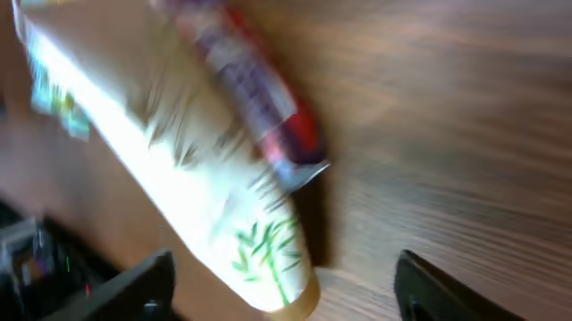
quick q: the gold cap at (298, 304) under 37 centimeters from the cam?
yes
